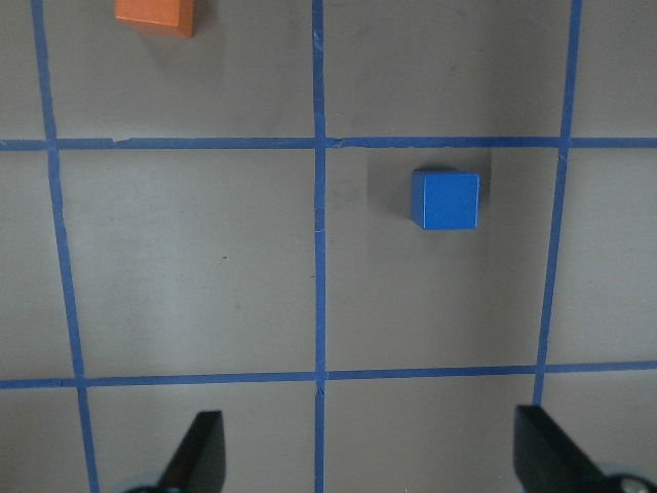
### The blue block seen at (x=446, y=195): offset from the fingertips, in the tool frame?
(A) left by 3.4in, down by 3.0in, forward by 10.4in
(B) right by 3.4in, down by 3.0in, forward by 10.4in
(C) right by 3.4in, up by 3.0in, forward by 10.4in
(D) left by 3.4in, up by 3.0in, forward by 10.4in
C

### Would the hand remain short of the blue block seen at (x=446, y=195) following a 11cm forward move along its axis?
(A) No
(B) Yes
B

